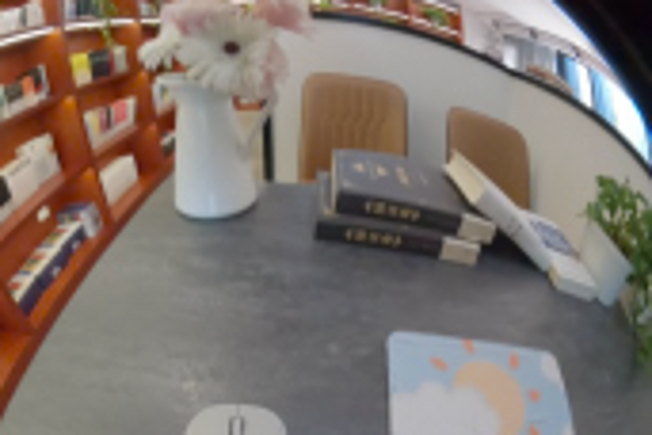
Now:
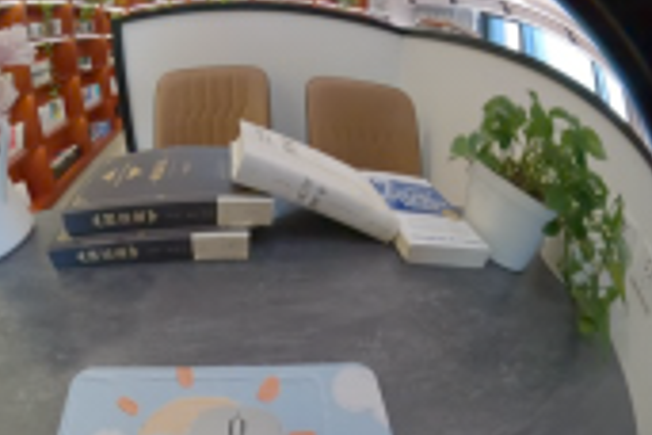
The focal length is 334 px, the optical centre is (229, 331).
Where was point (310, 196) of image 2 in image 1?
[513, 228]
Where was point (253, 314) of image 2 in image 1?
[491, 309]
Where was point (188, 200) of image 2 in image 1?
[444, 210]
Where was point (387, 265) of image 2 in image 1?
[544, 288]
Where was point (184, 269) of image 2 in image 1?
[434, 264]
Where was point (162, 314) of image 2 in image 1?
[435, 297]
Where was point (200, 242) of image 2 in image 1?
[448, 245]
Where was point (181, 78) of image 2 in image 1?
[328, 81]
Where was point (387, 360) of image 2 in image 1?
[558, 353]
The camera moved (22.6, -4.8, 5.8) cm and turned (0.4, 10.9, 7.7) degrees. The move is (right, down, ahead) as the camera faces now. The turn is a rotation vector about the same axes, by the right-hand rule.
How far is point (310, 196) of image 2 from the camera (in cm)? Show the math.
In image 1: (513, 228)
Lens distortion: too large to triangulate
Depth ~ 33.2 cm
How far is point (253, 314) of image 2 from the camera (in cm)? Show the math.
In image 1: (491, 309)
Lens distortion: too large to triangulate
Depth ~ 30.6 cm
